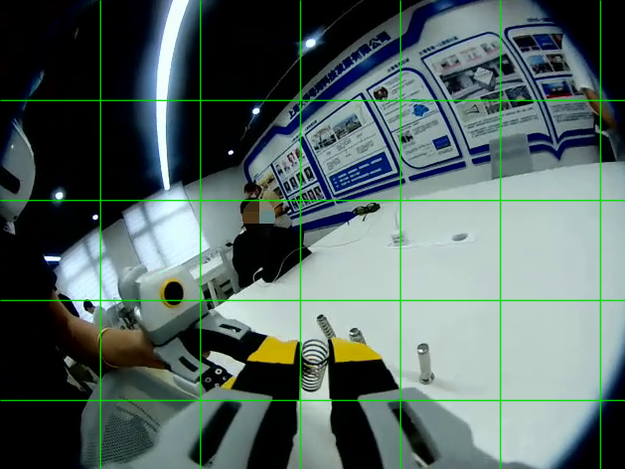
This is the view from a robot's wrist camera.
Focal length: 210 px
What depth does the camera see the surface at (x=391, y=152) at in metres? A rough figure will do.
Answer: Approx. 2.1 meters
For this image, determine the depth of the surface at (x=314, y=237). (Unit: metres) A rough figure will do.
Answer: Approx. 4.1 meters
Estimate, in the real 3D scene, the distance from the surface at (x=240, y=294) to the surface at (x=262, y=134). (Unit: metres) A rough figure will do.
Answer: Approx. 3.7 meters
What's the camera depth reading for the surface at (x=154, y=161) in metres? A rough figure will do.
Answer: Approx. 3.0 meters
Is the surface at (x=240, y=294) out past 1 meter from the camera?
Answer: No
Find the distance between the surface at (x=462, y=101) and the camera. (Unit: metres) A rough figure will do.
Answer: Approx. 1.3 meters
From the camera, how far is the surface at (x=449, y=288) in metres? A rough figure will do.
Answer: Approx. 0.3 meters
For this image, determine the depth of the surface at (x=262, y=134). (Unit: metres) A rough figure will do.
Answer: Approx. 3.7 meters
